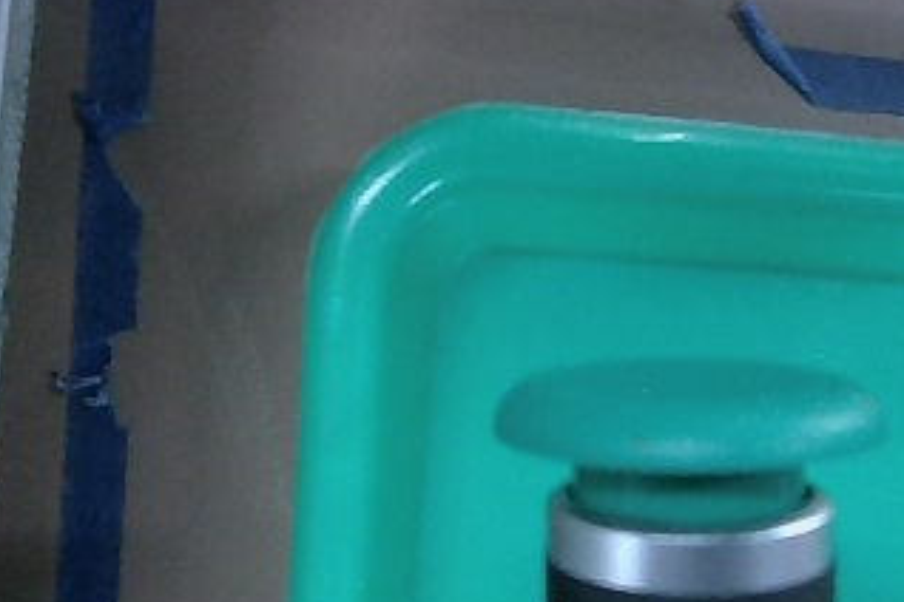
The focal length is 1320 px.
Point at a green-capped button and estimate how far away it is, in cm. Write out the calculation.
Location: (672, 444)
Edge pixels: (513, 444), (868, 444)
Size in pixels = 868 - 513 = 355 px
Actual size ≈ 3.6 cm
Depth = focal length · actual size / size in pixels = 1320 · 3.6 / 355 = 13.4 cm
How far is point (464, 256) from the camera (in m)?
0.219
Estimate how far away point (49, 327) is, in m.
0.217
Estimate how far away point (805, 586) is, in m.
0.130
